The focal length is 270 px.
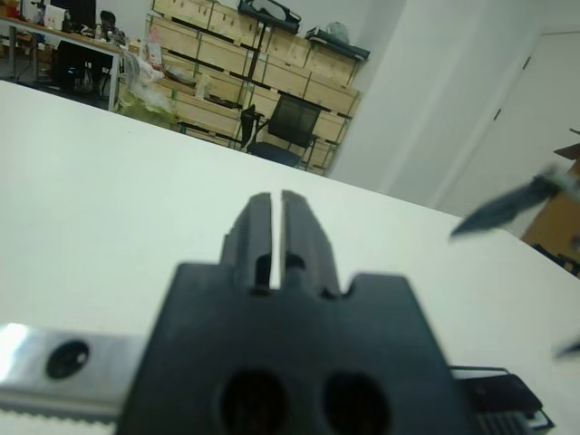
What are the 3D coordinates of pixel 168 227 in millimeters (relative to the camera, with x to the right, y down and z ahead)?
(-109, 9, 275)

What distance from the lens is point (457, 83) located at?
2.407m

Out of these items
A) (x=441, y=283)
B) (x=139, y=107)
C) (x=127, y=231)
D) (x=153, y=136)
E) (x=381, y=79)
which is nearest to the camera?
(x=127, y=231)

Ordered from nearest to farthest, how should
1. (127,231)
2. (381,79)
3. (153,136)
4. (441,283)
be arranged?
(127,231) → (441,283) → (153,136) → (381,79)

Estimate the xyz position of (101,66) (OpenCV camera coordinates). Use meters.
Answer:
(-1.867, -1.646, 2.863)

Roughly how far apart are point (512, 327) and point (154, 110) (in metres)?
2.318

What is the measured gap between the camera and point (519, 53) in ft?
7.492

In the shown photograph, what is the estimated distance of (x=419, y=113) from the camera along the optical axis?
8.285ft

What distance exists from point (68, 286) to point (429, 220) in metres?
0.662

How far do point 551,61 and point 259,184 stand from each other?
9.749 ft

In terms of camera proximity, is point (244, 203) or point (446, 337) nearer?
point (446, 337)

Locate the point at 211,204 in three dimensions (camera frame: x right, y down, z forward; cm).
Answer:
(-8.2, -1.9, 34.9)

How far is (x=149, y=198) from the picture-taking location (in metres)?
0.312

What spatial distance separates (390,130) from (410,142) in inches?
9.60

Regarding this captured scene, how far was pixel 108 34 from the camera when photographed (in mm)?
2835

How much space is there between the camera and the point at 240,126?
2506 mm

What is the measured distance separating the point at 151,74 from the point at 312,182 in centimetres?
231.8

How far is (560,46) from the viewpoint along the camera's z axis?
1955 millimetres

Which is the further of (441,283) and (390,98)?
(390,98)

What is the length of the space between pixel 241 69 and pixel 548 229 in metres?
2.834

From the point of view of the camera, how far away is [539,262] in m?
0.611

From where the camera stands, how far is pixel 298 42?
2613mm
